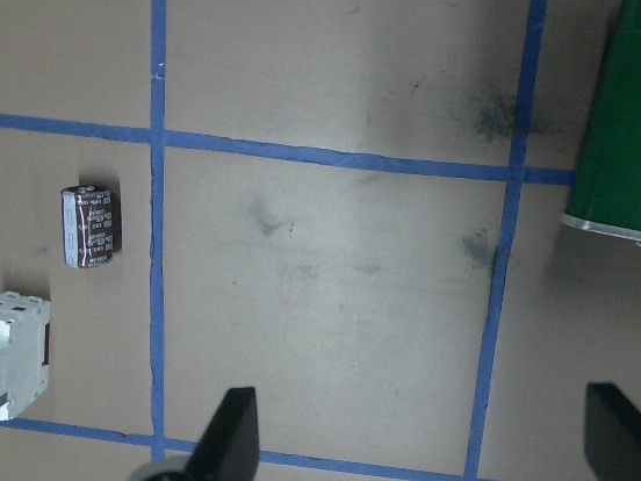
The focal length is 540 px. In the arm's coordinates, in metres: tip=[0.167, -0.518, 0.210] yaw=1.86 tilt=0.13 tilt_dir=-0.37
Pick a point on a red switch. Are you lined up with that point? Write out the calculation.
Red switch: pixel (20, 347)
Spot straight below the gripper: (416, 224)
Offset right in the picture ≈ -0.274 m
Offset up in the picture ≈ -0.081 m
Picture right, in the arm's axes = (cos(yaw), sin(yaw)) = (cos(1.86), sin(1.86)) = (-0.285, 0.958)
Picture up, in the arm's axes = (-sin(yaw), cos(yaw)) = (-0.958, -0.285)
Move = offset right · picture right + offset up · picture up = -0.274 · (-0.285, 0.958) + (-0.081) · (-0.958, -0.285) = (0.156, -0.239) m
Target = tip + move = (0.167, -0.518) + (0.156, -0.239) = (0.323, -0.757) m
Distance to move = √(0.156² + (-0.239)²) = 0.285 m
Lined up (within 0.02 m)? 0.285 ≥ 0.02, so no
